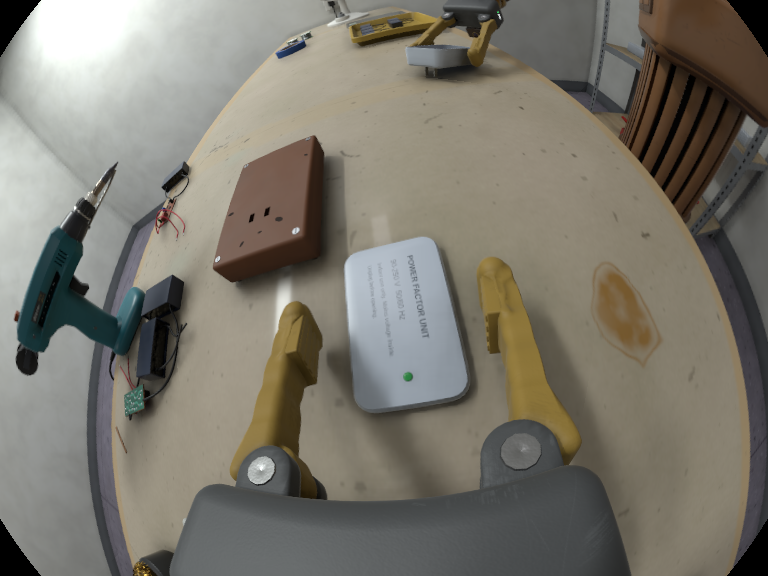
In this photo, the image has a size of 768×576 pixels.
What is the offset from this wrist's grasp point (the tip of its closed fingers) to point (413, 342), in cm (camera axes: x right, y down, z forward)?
(1.0, 2.0, 0.2)

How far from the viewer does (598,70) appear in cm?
81.3

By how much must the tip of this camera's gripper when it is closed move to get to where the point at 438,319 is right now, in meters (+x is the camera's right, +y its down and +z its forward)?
(0.024, 0.008, 0.004)

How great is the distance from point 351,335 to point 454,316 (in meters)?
0.057

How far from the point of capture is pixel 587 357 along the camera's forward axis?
0.379ft

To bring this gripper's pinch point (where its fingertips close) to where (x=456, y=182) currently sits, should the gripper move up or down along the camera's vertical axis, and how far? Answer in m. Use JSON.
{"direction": "up", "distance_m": 0.088}

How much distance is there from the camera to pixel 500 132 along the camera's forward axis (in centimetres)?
20.5

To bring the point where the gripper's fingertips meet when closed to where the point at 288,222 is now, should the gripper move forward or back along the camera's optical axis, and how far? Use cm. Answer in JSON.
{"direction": "forward", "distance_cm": 3.6}

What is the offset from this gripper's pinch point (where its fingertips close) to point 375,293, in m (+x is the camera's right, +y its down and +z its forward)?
(-0.010, -0.005, 0.019)

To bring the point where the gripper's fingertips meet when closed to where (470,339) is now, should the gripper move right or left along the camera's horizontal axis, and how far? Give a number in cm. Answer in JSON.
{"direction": "right", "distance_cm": 4.1}

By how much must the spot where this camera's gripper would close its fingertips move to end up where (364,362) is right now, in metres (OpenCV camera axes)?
(-0.015, 0.031, 0.003)

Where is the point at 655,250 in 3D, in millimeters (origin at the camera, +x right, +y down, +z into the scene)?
(198, -27, 124)

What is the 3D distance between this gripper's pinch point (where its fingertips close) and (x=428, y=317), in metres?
0.021

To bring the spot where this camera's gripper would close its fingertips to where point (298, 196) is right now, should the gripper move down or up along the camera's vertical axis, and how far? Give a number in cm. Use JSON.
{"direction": "up", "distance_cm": 7.5}

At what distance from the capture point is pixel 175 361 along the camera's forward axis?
18.2cm

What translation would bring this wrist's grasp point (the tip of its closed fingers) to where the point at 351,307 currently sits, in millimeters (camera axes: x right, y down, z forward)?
(-24, 3, 20)

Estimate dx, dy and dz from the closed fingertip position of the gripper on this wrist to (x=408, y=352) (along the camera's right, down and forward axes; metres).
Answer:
(0.008, 0.025, 0.000)

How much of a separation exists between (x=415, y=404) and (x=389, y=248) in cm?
9.3

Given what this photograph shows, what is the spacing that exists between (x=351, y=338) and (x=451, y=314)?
0.056 meters

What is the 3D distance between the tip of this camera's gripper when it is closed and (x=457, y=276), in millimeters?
46
